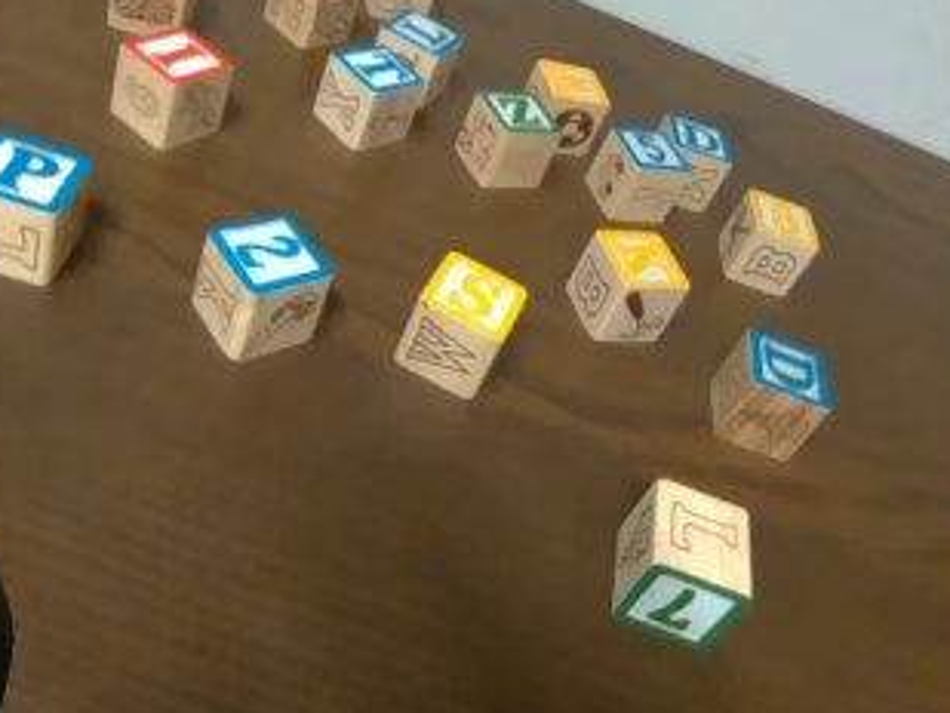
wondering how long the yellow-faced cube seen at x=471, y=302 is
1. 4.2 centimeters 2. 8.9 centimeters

1

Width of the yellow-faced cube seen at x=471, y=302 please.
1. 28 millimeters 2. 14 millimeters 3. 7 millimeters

1

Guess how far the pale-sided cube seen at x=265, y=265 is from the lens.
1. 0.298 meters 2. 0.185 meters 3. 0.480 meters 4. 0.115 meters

1

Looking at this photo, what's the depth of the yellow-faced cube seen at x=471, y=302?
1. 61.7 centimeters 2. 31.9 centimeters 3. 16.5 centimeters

2

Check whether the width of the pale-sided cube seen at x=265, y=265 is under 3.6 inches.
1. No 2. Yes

2

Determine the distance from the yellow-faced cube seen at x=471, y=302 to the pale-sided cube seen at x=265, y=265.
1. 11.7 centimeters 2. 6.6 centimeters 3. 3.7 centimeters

2

